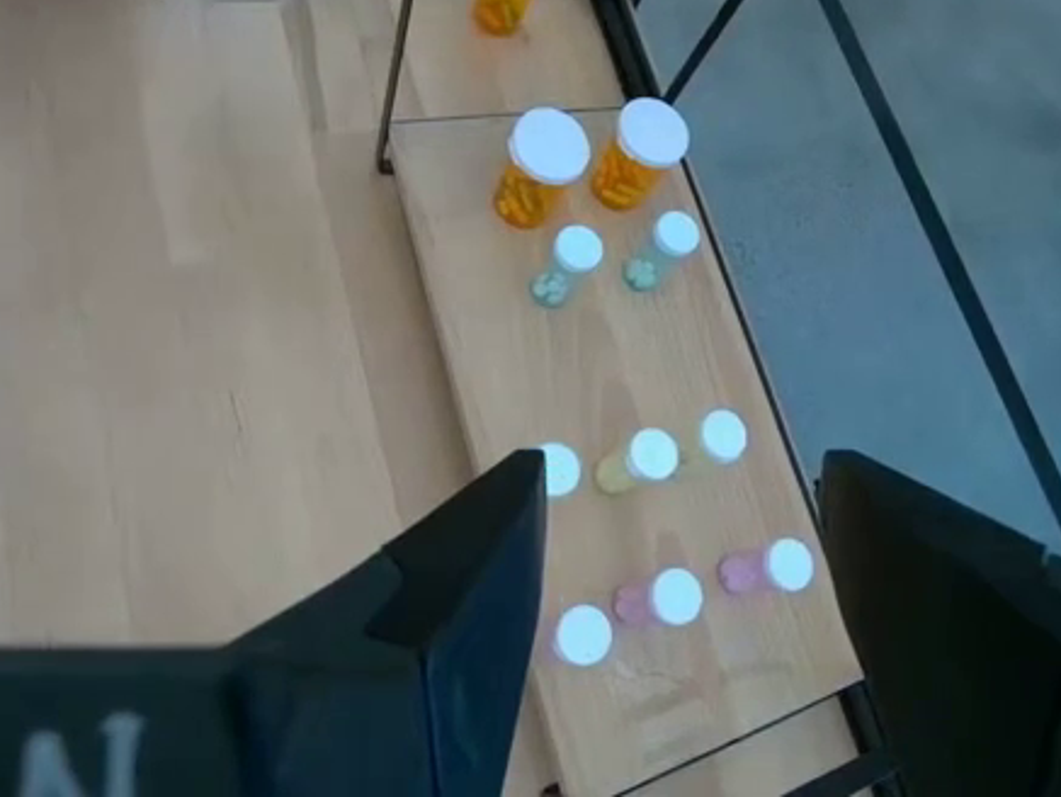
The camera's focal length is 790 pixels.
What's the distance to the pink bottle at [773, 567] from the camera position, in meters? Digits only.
0.403

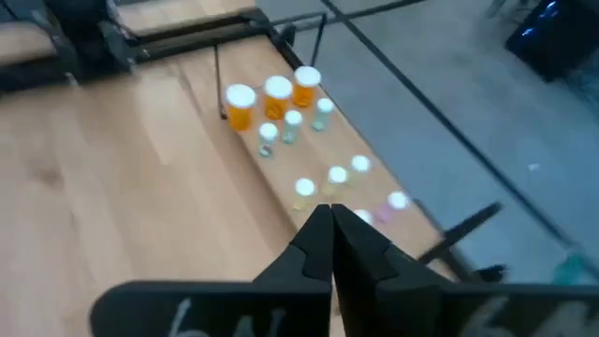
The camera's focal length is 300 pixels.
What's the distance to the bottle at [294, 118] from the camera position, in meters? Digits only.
0.481

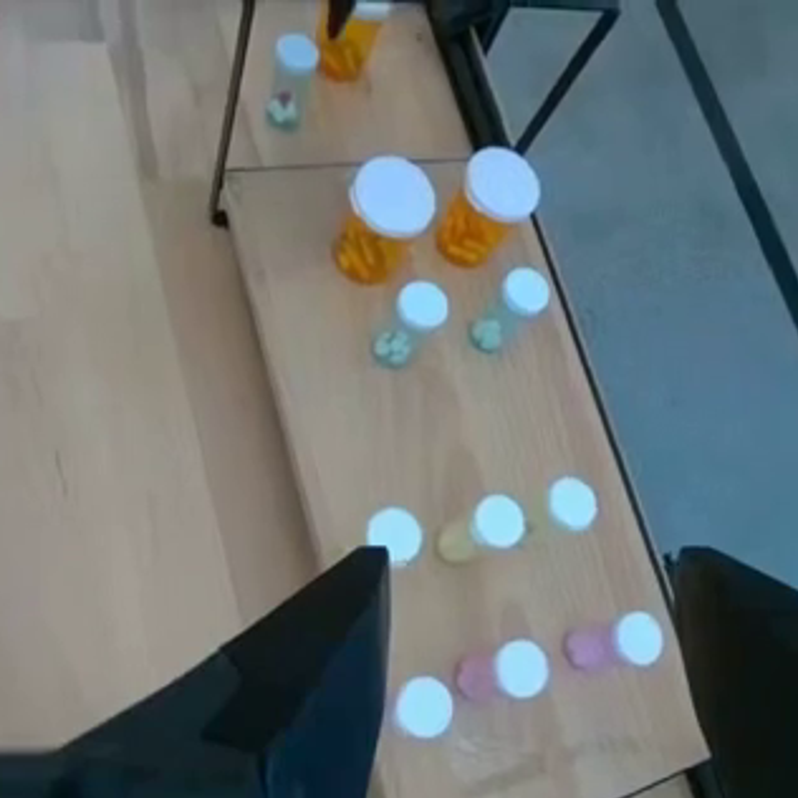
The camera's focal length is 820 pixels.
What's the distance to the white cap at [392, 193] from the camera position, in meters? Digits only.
0.431

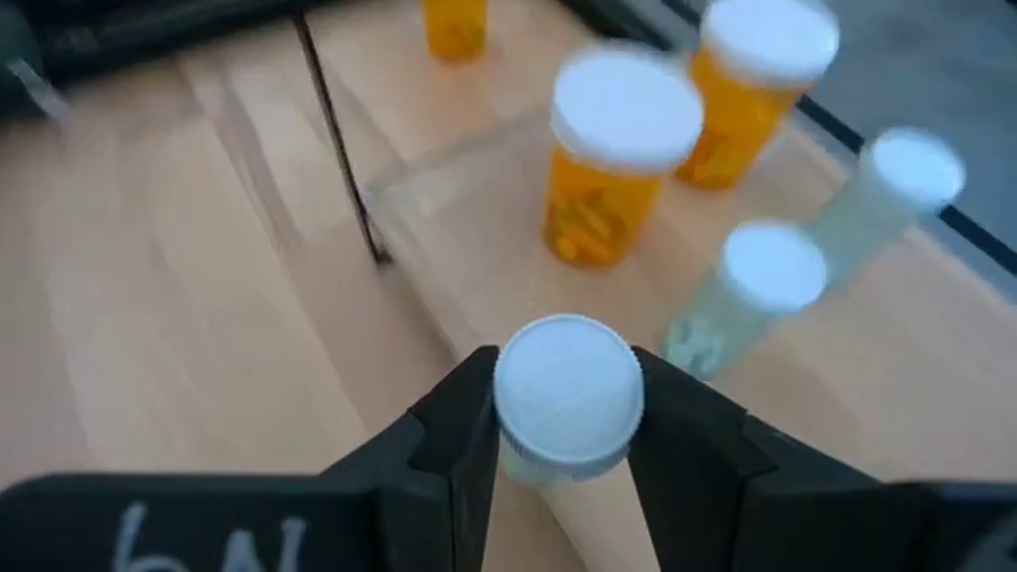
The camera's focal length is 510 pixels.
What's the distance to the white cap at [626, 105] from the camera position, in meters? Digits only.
0.150

